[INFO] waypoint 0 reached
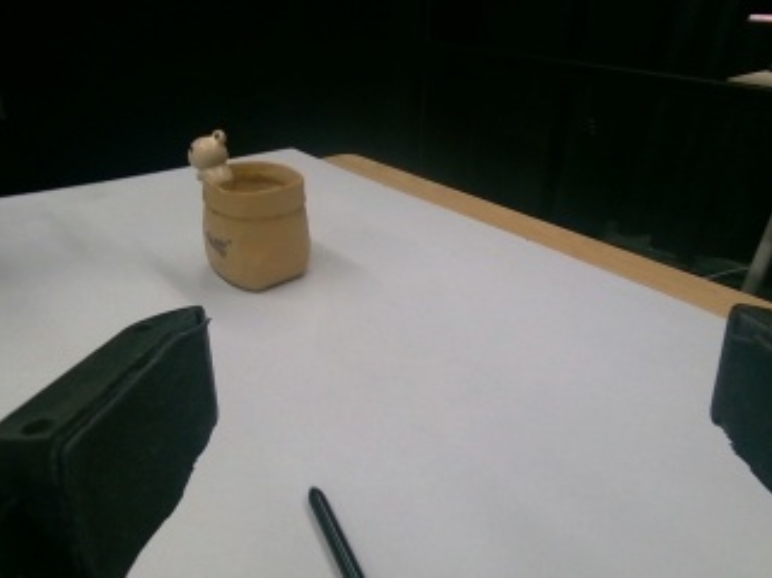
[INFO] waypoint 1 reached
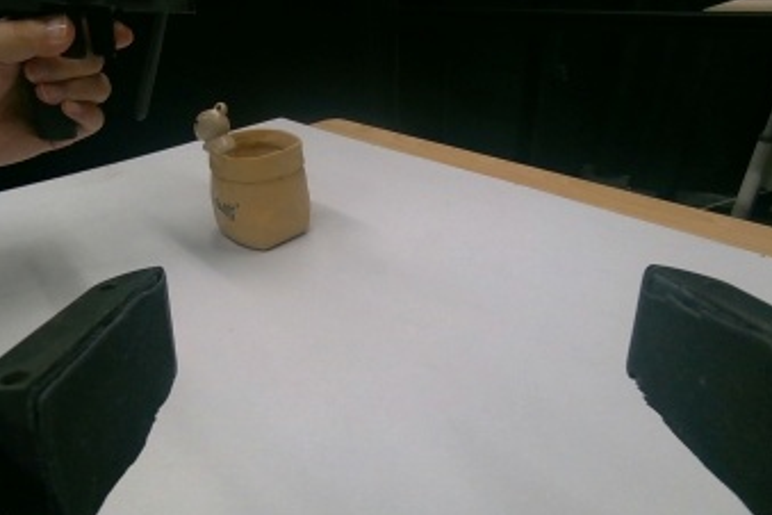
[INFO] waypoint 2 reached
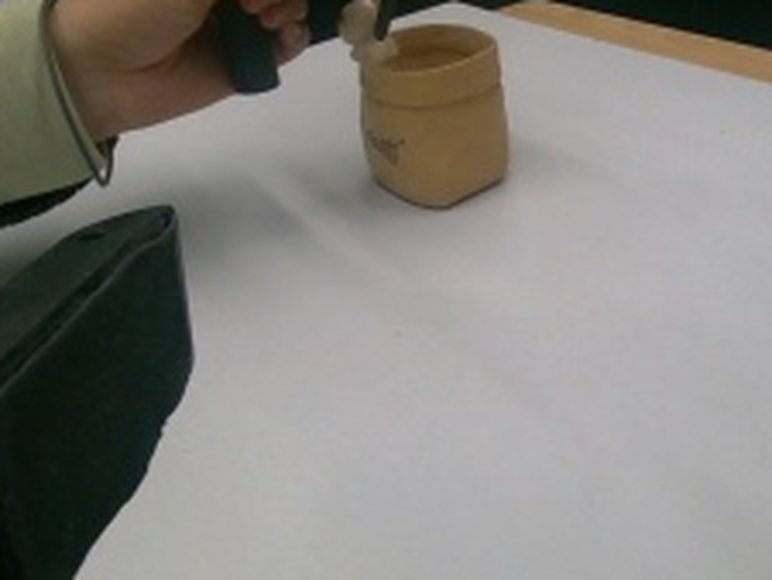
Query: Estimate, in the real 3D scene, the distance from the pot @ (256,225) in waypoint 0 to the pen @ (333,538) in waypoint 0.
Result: Close to 0.227 meters.
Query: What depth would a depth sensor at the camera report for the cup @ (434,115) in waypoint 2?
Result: I'd estimate 0.371 meters.
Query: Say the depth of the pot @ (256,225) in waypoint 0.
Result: That's 0.368 meters.
